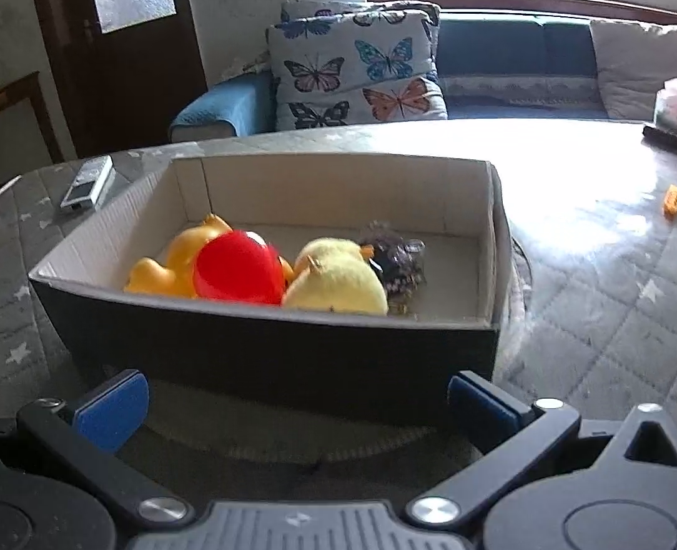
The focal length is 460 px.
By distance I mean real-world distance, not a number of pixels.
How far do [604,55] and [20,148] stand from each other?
307.2 centimetres

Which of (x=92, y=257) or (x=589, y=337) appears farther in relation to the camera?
(x=92, y=257)

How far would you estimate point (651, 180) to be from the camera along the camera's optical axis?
429 mm

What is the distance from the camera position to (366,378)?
214 mm

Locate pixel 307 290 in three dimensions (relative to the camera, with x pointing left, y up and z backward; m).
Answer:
(0.016, -0.008, -0.243)

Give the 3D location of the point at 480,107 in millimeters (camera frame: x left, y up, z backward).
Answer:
(-571, 653, -1694)

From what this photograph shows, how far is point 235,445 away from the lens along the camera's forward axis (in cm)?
23.0

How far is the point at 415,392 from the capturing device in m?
0.213

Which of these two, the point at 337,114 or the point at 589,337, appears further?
the point at 337,114

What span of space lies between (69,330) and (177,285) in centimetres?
8.2

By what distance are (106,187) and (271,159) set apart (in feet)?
1.007

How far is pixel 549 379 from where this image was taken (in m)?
0.243

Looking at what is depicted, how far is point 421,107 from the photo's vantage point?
151.5 cm

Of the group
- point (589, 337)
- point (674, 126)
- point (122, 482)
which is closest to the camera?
point (122, 482)

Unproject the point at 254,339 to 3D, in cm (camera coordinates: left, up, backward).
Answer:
(3.9, -3.0, -21.4)

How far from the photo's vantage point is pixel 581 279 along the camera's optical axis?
31.0 centimetres

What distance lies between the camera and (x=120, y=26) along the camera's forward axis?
2.095 m

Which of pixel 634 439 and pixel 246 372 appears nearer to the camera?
pixel 634 439

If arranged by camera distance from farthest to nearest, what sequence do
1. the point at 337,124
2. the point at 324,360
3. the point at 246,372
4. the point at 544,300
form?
the point at 337,124 → the point at 544,300 → the point at 246,372 → the point at 324,360

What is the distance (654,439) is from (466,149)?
0.494 m

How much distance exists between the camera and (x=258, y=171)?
0.381m

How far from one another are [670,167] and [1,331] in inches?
28.72

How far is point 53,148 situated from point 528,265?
8.681 ft
